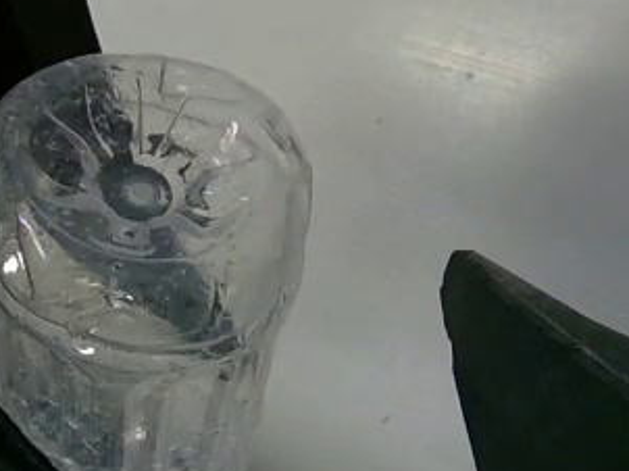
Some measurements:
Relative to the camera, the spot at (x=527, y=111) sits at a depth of 441mm.
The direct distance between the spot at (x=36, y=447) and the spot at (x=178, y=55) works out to 445mm.
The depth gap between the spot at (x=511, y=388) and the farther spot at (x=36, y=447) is 70mm.
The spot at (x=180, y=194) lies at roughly 160mm from the camera.
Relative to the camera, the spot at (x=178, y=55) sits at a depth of 590mm.
